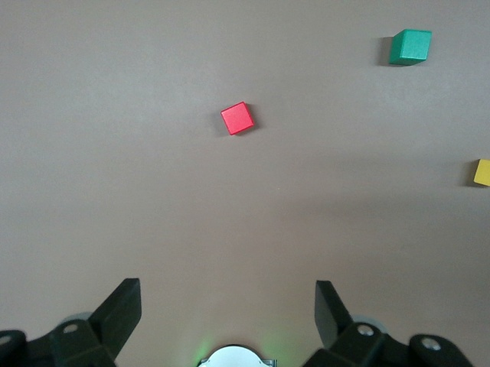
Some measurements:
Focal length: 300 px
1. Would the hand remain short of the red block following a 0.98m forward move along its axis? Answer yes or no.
no
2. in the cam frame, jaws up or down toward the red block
up
